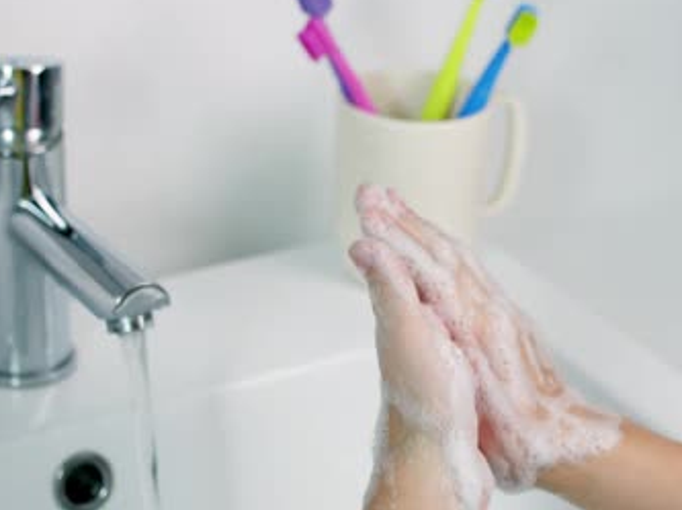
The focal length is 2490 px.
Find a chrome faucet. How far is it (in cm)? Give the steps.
Pixel: (33, 230)
Edges: (1, 58), (62, 377)
Size in pixels = √((62 - 1)² + (377 - 58)²) = 325 px
Physical size ≈ 16.7 cm
Distance = focal length × physical size / size in pixels = 2490 × 16.7 / 325 = 127.9 cm
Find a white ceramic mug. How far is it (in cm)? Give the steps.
Pixel: (427, 156)
Edges: (336, 140), (521, 173)
Size in pixels = √((521 - 336)² + (173 - 140)²) = 188 px
Physical size ≈ 10.5 cm
Distance = focal length × physical size / size in pixels = 2490 × 10.5 / 188 = 139.1 cm
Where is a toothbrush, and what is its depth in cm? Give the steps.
Pixel: (500, 58)
Edges: (465, 115), (533, 7)
Size in pixels = √((533 - 465)² + (115 - 7)²) = 128 px
Physical size ≈ 7.0 cm
Distance = focal length × physical size / size in pixels = 2490 × 7.0 / 128 = 136.2 cm
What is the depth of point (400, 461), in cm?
121.8
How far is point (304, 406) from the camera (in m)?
1.387
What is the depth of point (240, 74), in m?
1.445
